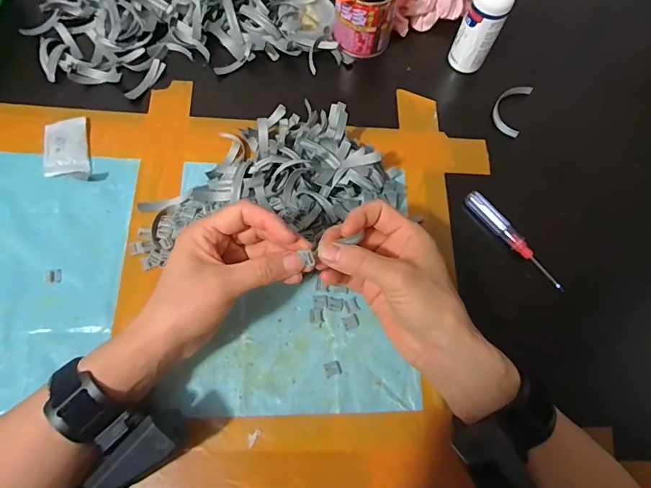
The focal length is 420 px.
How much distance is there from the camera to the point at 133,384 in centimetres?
29.1

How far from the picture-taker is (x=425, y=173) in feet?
1.409

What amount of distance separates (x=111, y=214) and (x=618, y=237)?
574mm

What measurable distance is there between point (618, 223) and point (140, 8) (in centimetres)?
61.9

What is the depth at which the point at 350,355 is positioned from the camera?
0.363 metres

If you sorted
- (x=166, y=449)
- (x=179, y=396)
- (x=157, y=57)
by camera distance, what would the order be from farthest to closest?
(x=157, y=57)
(x=179, y=396)
(x=166, y=449)

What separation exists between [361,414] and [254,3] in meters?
0.443

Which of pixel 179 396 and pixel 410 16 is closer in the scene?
pixel 179 396

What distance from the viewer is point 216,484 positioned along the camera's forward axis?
0.319 metres

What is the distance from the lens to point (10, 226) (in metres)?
0.383

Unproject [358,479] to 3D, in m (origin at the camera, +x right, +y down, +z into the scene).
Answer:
(0.026, 0.185, 0.331)

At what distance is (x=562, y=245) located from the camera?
0.545m

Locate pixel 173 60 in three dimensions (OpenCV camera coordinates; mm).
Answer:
(-167, -202, 463)

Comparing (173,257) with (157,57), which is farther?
(157,57)

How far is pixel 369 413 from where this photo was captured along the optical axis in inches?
13.67

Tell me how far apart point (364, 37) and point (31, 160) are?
357mm

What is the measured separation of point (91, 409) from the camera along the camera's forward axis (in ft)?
0.903

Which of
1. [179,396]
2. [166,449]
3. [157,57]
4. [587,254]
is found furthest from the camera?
[587,254]

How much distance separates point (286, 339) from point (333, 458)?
0.332ft

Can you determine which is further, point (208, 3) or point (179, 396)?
point (208, 3)

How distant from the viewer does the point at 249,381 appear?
0.350 metres

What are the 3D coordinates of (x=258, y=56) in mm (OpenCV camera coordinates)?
(-74, -209, 468)

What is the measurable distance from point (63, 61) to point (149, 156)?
0.152 metres
